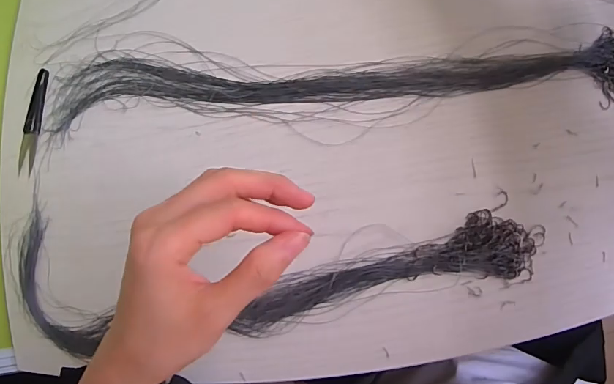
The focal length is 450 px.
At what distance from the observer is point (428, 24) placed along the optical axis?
1.038 ft

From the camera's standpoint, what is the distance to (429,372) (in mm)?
405

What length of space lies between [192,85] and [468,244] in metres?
0.243

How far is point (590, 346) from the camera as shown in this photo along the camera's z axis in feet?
1.441

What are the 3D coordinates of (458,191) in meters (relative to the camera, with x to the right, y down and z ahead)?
(0.103, 0.001, 0.294)

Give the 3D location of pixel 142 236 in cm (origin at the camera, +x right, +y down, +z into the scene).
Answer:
(-7.6, 2.2, 19.7)

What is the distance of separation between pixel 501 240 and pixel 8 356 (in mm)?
461

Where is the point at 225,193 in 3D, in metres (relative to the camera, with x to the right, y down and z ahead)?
(-0.041, 0.001, 0.226)

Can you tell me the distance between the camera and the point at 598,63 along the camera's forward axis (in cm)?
27.6

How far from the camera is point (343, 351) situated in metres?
0.298

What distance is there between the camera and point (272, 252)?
208mm

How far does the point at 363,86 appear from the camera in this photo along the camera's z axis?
0.319m

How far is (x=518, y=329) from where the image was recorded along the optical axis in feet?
0.898

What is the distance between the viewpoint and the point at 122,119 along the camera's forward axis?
0.363 m
